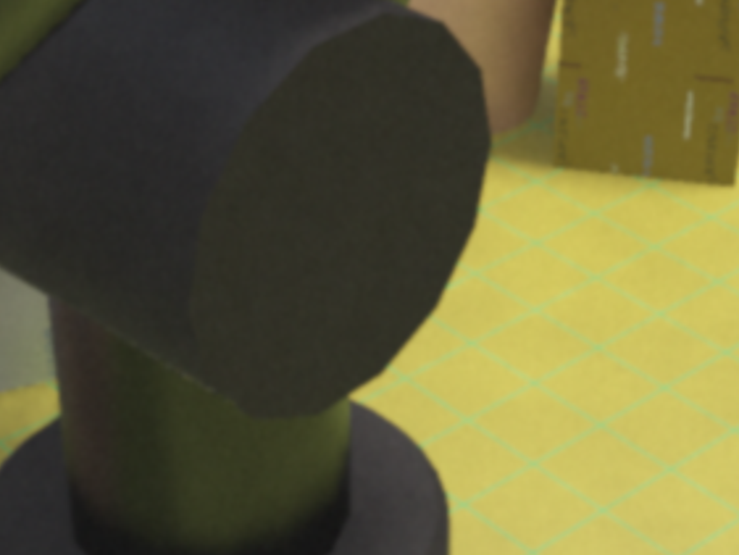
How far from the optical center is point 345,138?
0.520 meters

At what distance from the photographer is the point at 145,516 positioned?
0.588 meters

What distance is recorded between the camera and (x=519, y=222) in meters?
0.830

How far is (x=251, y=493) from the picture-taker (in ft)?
1.917

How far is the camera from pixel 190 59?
50.7 cm

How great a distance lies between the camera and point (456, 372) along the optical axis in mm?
749

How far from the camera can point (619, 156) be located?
852mm

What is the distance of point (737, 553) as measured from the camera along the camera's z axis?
26.37 inches

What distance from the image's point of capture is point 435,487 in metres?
0.642
